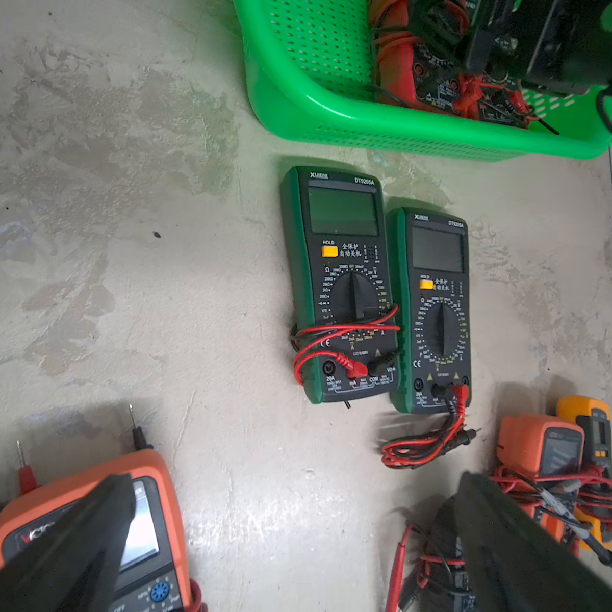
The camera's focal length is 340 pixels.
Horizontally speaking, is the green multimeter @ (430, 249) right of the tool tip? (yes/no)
yes
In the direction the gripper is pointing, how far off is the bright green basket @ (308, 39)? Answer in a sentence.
Along the tool axis, the bright green basket @ (308, 39) sits beyond the tool tip by 11.6in.
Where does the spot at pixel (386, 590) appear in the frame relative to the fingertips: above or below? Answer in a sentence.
The spot at pixel (386, 590) appears below the fingertips in the frame.
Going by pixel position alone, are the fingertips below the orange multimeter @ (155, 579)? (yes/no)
No.
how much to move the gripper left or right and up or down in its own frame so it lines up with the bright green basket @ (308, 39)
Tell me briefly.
Shift 0.3in to the right and 5.6in up.
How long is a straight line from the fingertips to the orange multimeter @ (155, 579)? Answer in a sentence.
The orange multimeter @ (155, 579) is located 5.6in from the end effector's fingertips.
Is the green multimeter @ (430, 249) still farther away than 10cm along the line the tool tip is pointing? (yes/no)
yes
